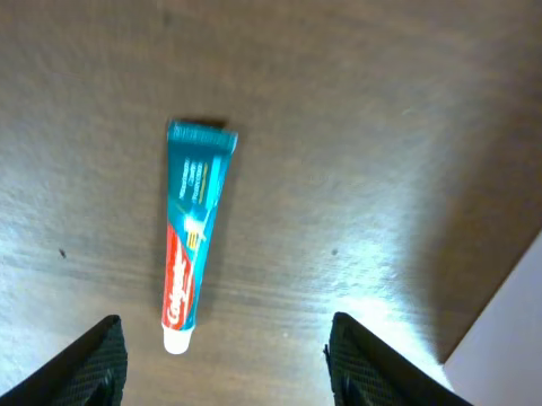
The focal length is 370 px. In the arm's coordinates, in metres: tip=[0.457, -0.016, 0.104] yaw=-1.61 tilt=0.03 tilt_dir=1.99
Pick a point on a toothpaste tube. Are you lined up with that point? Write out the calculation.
Toothpaste tube: pixel (202, 144)
Spot straight below the gripper: (234, 171)
Error right in the image ~ -0.016 m
Error up in the image ~ 0.016 m
Image right, in the arm's axes = (cos(yaw), sin(yaw)) = (cos(-1.61), sin(-1.61)) = (-0.039, -0.999)
Image up, in the arm's axes = (-sin(yaw), cos(yaw)) = (0.999, -0.039)
Move = error right * image right + error up * image up = -0.016 * (-0.039, -0.999) + 0.016 * (0.999, -0.039) = (0.017, 0.015) m
Goal = tip + move = (0.457, -0.016) + (0.017, 0.015) = (0.474, -0.001) m
Distance to move = sqrt(0.017**2 + 0.015**2) = 0.023 m
Lined up (within 0.02 m)? 0.023 >= 0.02, so no
